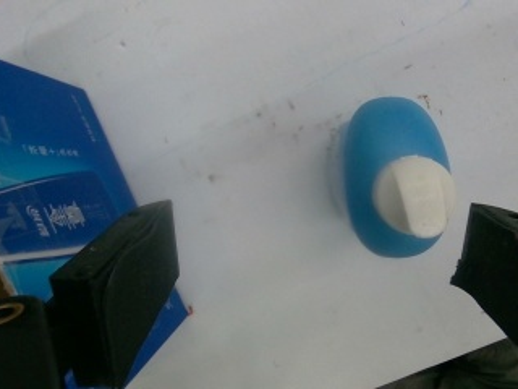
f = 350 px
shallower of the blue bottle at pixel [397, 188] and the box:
The blue bottle.
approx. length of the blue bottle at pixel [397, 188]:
8.1 cm.
